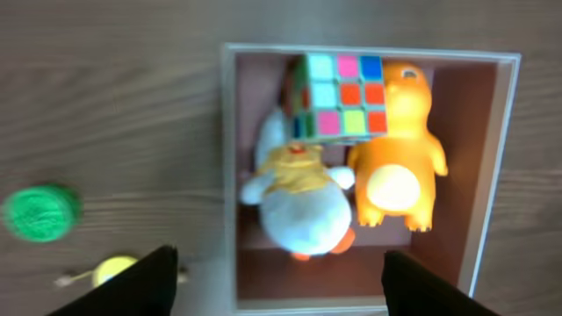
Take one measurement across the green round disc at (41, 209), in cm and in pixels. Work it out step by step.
Physical span: about 5.2 cm
Edge pixels: (39, 186), (45, 241)
Span in pixels = sqrt((45 - 39)^2 + (241 - 186)^2) = 55 px
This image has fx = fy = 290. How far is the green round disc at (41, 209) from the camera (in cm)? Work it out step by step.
Distance from the camera = focal length * physical span / span in pixels = 290 * 5.2 / 55 = 27.4 cm
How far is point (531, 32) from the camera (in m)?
0.276
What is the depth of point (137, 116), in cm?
26.4
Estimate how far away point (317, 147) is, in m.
0.249
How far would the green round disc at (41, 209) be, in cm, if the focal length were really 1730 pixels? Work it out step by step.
Distance from the camera = focal length * physical span / span in pixels = 1730 * 5.2 / 55 = 163.6 cm
